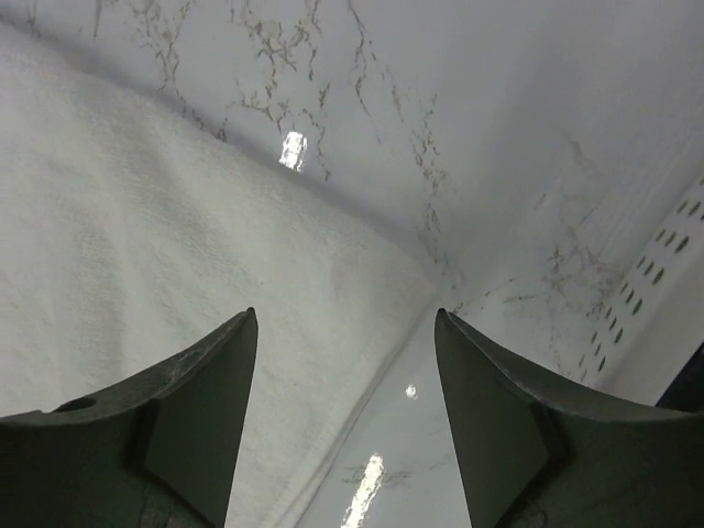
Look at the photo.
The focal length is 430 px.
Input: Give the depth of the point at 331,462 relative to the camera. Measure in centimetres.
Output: 24.1 cm
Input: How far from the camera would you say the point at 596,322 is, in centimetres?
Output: 18.3 cm
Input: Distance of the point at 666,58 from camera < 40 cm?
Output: yes
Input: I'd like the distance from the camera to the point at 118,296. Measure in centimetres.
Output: 24.4 cm
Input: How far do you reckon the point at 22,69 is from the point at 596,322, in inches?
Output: 11.9 in
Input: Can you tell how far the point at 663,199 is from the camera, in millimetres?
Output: 164 mm
